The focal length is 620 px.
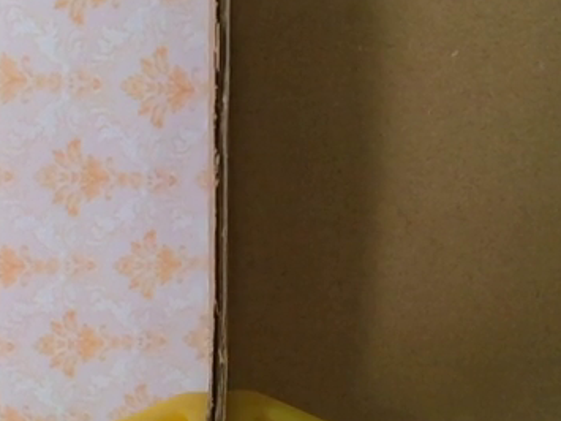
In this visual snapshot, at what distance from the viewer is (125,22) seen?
1.430 ft

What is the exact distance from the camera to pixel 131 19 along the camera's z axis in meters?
0.437

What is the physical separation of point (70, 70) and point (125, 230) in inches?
5.14

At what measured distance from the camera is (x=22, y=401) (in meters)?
0.498

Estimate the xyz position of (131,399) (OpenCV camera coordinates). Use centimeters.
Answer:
(-12.9, 16.4, 53.2)

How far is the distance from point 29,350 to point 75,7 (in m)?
0.272

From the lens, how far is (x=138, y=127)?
1.515 ft

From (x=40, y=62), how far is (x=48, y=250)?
0.472 ft

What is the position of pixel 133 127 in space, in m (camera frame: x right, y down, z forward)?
(-0.111, -0.063, 0.461)

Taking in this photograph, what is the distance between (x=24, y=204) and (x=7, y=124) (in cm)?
6.2

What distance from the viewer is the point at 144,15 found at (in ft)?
1.438

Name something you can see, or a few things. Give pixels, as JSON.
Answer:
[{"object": "upright cardboard panel", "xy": [474, 128]}]

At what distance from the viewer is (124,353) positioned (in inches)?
20.31

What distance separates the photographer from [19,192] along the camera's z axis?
1.463ft

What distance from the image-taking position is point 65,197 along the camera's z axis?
0.459 meters
